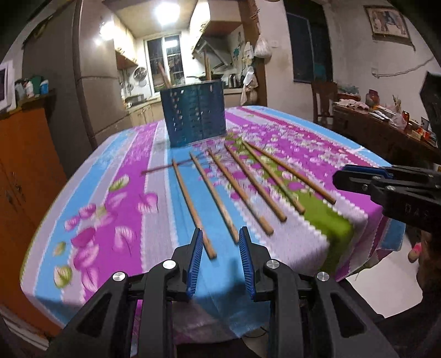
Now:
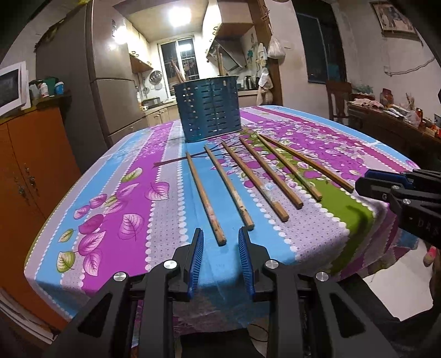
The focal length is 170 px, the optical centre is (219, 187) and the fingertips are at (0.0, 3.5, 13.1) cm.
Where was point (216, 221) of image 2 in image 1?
[206, 236]
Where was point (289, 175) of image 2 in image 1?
[274, 187]
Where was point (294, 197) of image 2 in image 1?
[279, 210]
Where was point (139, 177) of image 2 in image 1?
[126, 186]
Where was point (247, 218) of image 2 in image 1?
[235, 233]
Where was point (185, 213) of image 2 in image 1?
[175, 227]
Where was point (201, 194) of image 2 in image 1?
[190, 208]
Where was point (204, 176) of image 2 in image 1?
[192, 187]
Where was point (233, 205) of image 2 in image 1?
[221, 219]
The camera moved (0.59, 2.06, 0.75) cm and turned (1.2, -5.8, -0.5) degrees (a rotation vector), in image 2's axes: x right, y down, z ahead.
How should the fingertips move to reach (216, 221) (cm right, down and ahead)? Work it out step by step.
Match in image 1: (206, 236)
Lens distortion: too large to triangulate
Estimated depth: about 15.7 cm
Right of the camera = (x - centre x) * depth / focal length = (216 - 219) * 15.7 / 170 = -0.3 cm
Down from the camera = (y - centre y) * depth / focal length = (221 - 187) * 15.7 / 170 = 3.1 cm
From the fingertips = (right, down, depth) - fingertips = (-0.3, 3.1, 15.7) - (0.0, 3.5, 13.1) = (-0.3, -0.4, 2.6) cm
Between the fingers? no
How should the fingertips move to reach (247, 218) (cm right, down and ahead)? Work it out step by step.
Match in image 1: (235, 233)
Lens distortion: small
Corrected for the turn = (235, 233) rotated by (-1.2, 5.8, 0.5) degrees = (252, 238)
Shift in y = 238 - 218 = 20 px
Pixels from centre = 238 - 187 = 51 px
Depth = (focal length * move down - pixels from centre * move ahead) / shift = (170 * 2.06 - 51 * 0.75) / 20 = (350.2 - 38.25) / 20 = 311.95 / 20 = 15.6 cm
Right of the camera = (x - centre x) * depth / focal length = (247 - 219) * 15.6 / 170 = 2.6 cm
Down from the camera = (y - centre y) * depth / focal length = (218 - 187) * 15.6 / 170 = 2.8 cm
From the fingertips = (right, down, depth) - fingertips = (2.6, 2.8, 15.6) - (0.0, 3.5, 13.1) = (2.6, -0.7, 2.5) cm
Between the fingers? no
